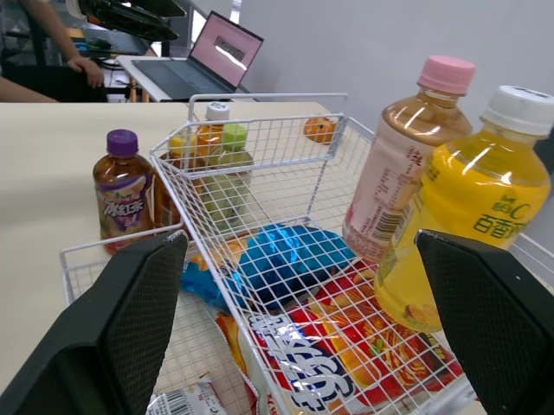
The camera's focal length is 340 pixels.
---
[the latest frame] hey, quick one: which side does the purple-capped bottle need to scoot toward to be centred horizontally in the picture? right
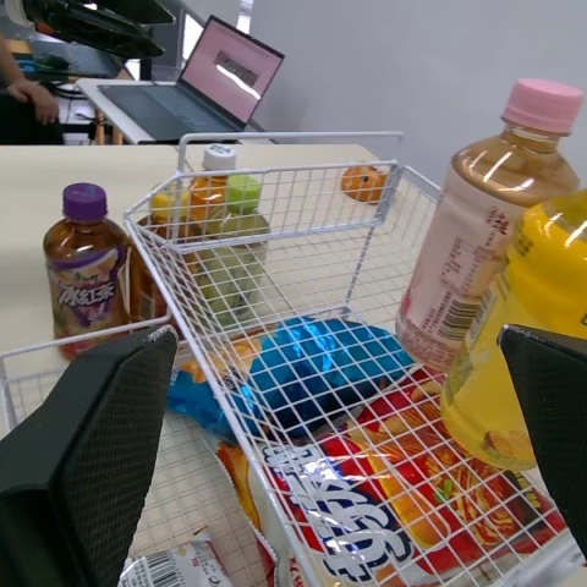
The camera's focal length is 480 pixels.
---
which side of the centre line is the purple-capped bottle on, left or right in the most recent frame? left
